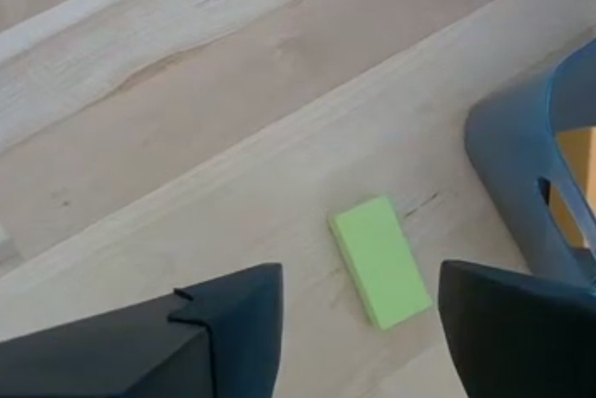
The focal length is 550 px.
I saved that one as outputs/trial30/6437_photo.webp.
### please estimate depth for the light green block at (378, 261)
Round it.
10 inches

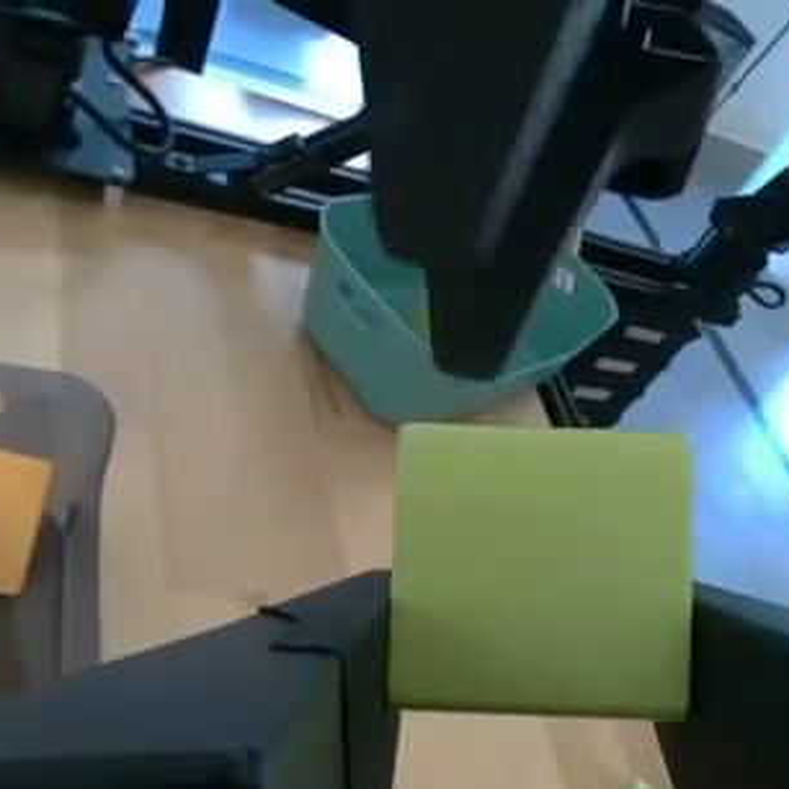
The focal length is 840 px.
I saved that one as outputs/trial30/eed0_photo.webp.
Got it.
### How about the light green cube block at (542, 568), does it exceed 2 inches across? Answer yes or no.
no

